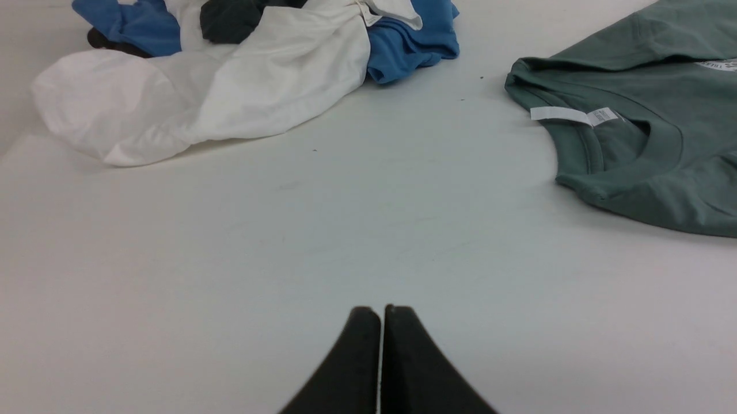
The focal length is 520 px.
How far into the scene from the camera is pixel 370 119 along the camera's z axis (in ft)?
1.48

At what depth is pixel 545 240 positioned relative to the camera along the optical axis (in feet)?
1.07

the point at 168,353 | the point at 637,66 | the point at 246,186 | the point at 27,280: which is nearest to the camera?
the point at 168,353

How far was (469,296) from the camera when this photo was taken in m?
0.30

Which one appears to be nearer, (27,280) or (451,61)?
(27,280)

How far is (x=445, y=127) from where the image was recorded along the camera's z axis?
0.43 metres

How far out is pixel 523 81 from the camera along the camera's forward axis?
47.5cm

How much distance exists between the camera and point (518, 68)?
0.48 meters

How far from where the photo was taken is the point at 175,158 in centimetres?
42.0

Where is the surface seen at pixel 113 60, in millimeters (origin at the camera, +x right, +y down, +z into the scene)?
(-235, -141, 479)

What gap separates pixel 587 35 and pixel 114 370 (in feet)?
1.78

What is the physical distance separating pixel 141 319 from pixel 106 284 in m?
0.04

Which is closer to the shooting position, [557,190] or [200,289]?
[200,289]

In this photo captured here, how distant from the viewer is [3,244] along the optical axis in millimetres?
350

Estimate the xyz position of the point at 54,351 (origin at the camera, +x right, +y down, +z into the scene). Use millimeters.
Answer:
(-170, 75, 281)

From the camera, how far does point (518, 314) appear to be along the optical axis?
28.4 cm

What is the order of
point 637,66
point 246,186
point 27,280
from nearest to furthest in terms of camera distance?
point 27,280
point 246,186
point 637,66

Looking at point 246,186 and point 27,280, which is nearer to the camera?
point 27,280

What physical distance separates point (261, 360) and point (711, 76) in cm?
44.4

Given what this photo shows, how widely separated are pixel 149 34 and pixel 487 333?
0.48 meters

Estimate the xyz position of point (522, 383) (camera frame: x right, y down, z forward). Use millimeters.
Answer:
(73, 82, 253)

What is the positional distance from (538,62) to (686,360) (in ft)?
1.02

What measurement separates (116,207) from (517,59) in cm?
39.0
